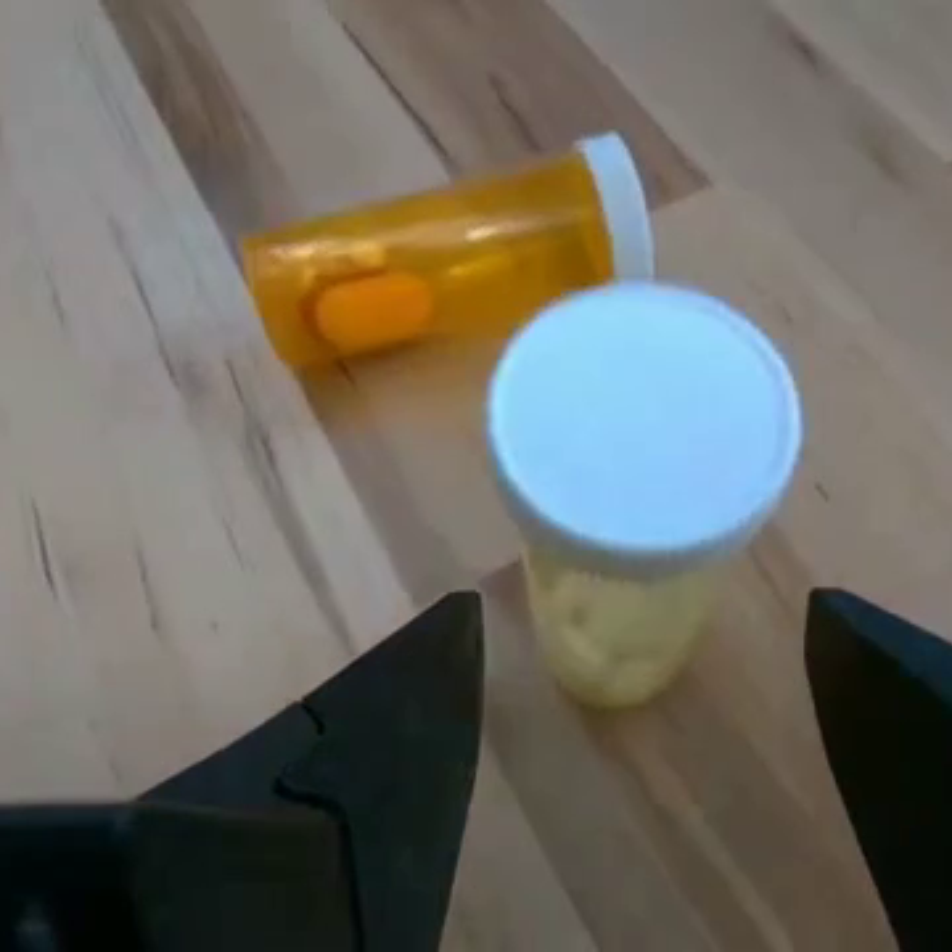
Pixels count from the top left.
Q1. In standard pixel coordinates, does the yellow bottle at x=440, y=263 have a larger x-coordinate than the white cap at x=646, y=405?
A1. no

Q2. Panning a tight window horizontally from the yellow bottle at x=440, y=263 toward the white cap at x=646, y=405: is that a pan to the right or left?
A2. right

